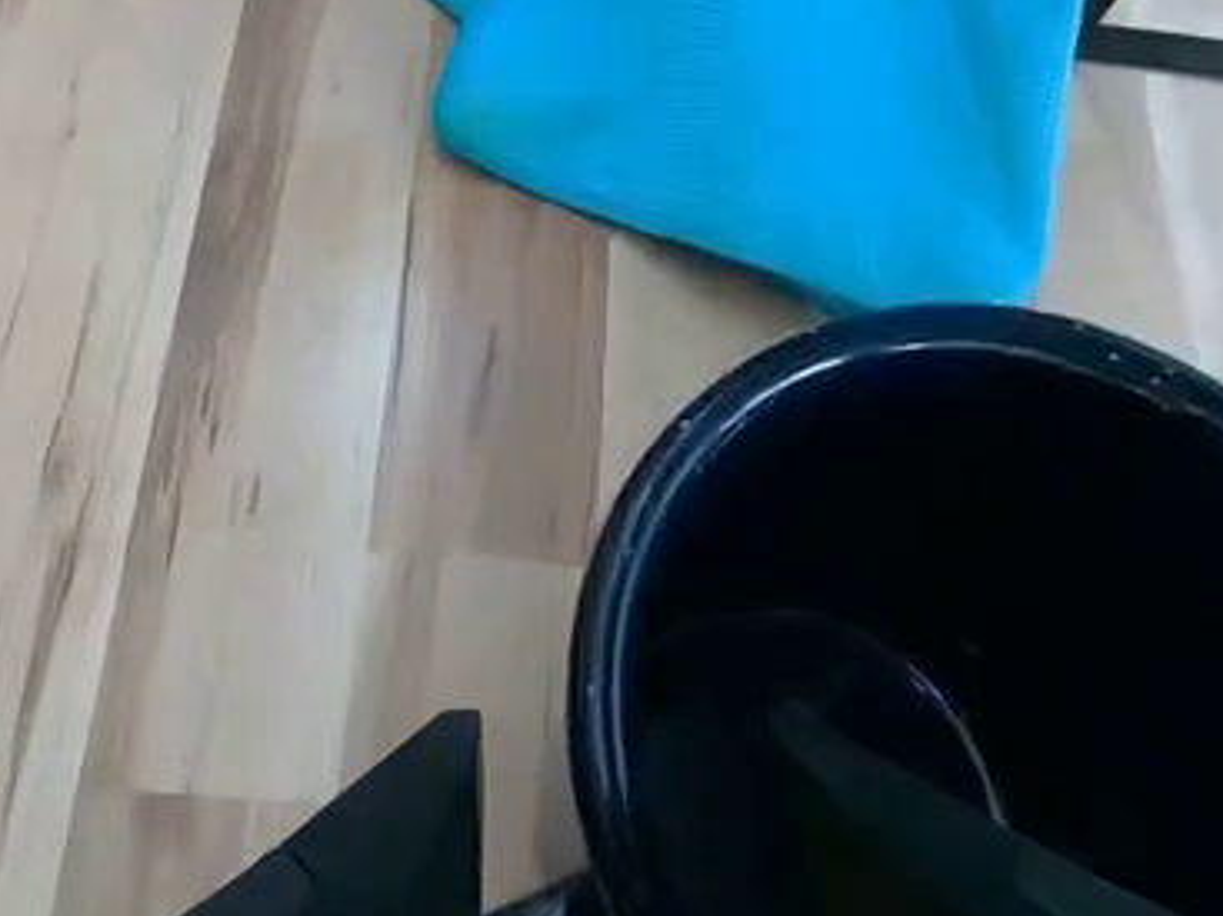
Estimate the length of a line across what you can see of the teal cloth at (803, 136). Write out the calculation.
Physical size: about 14.1 cm
Edge pixels: (438, 136), (1061, 136)
Size in the image = 1061 - 438 = 623 px
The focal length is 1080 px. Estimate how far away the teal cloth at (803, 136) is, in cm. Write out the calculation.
Depth = focal length * physical size / size in the image = 1080 * 14.1 / 623 = 24.4 cm
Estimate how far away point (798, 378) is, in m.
0.125
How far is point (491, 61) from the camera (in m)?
0.238
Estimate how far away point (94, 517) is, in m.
0.205
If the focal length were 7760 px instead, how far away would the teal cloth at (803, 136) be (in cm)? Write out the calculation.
Depth = focal length * physical size / size in the image = 7760 * 14.1 / 623 = 175.6 cm
